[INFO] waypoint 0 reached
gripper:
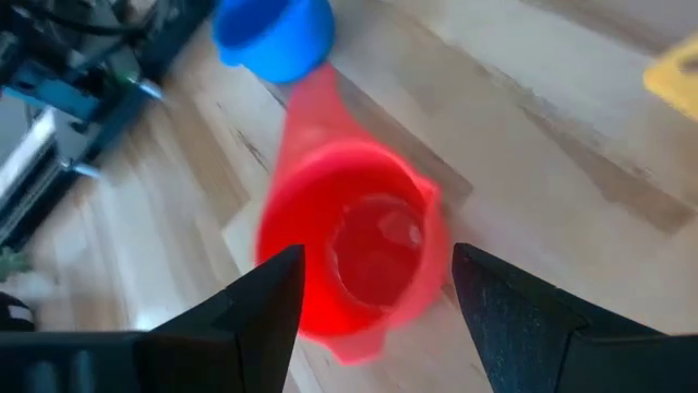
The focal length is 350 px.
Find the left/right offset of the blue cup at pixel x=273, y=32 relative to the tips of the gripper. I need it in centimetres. 6 to the left
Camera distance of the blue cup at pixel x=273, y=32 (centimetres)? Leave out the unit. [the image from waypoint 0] 21
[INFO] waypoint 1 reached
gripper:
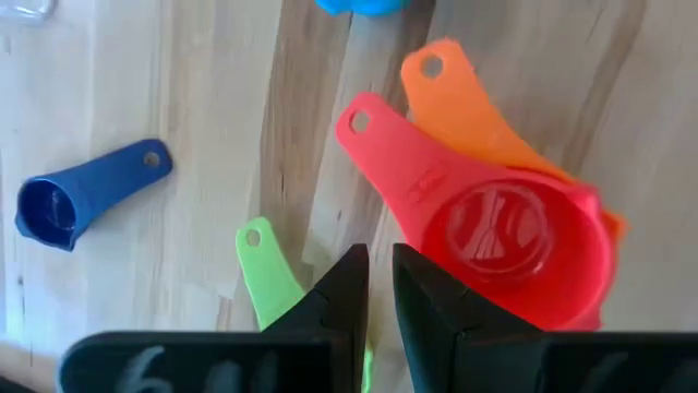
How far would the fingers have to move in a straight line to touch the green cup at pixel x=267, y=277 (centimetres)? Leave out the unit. 13
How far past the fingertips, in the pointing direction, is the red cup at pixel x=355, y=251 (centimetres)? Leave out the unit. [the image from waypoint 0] 7
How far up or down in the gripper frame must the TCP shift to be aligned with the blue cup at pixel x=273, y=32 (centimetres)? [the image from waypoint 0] 8 up
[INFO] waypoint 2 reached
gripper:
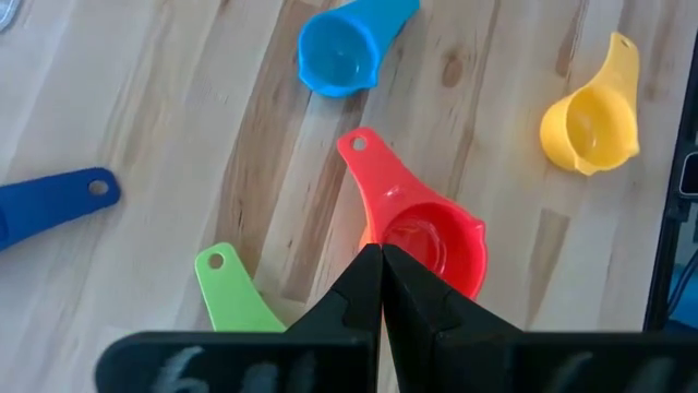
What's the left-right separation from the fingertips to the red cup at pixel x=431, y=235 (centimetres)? 5 to the right
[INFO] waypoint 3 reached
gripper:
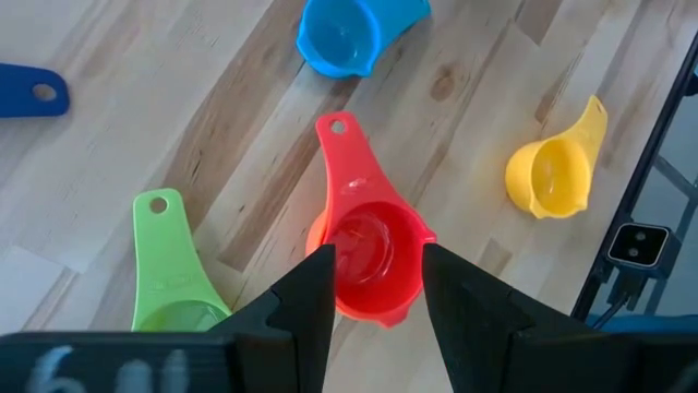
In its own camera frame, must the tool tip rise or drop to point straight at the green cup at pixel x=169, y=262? down
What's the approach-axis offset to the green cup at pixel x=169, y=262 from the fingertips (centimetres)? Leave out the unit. 10
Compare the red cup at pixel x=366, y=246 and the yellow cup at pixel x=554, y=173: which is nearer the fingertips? red cup
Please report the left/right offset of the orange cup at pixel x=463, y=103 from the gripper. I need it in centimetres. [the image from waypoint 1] 4 to the right
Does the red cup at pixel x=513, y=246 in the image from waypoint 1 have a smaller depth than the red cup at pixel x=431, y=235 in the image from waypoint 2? Yes
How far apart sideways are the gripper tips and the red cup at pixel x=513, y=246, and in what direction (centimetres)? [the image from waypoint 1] 8 to the right
